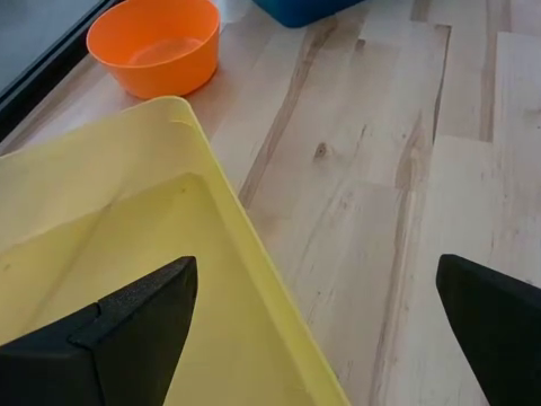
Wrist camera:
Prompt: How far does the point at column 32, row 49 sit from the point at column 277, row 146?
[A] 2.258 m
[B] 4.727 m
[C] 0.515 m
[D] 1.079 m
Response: A

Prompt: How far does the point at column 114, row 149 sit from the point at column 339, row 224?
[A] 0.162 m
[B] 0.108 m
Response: A

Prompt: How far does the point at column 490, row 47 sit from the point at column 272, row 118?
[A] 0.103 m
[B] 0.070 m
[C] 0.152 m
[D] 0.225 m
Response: D

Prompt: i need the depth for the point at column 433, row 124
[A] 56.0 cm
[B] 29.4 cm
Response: B

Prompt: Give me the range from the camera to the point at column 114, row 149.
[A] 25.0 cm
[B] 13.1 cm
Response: A

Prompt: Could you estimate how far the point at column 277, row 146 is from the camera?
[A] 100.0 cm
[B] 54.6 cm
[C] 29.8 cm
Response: C

